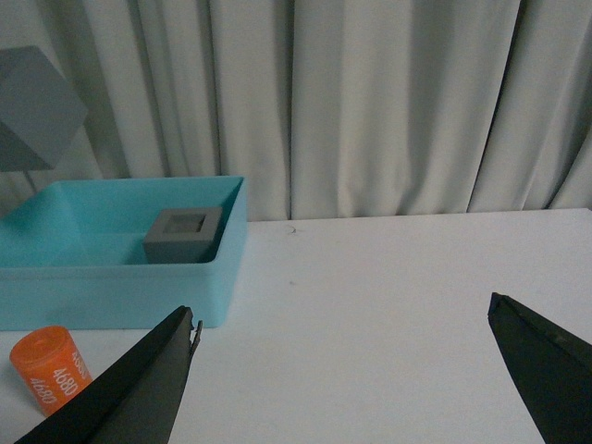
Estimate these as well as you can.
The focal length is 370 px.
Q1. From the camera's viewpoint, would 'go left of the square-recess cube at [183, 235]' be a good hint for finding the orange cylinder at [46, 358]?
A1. yes

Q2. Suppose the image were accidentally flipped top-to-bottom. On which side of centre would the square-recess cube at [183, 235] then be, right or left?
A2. left

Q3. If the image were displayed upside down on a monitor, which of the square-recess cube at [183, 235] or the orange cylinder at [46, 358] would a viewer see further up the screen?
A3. the orange cylinder

